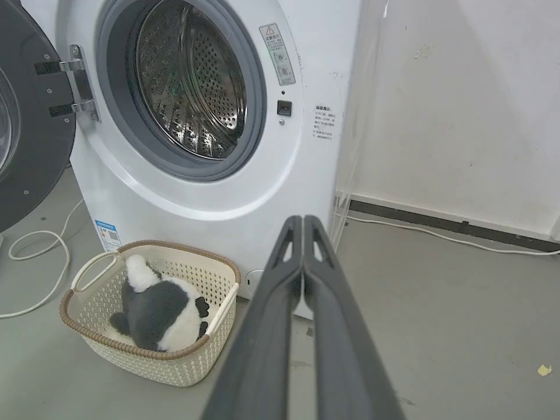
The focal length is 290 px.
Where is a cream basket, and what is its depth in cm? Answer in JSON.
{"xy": [179, 368], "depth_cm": 46.8}
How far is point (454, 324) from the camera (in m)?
0.688
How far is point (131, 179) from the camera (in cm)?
62.0
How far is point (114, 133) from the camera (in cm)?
58.0
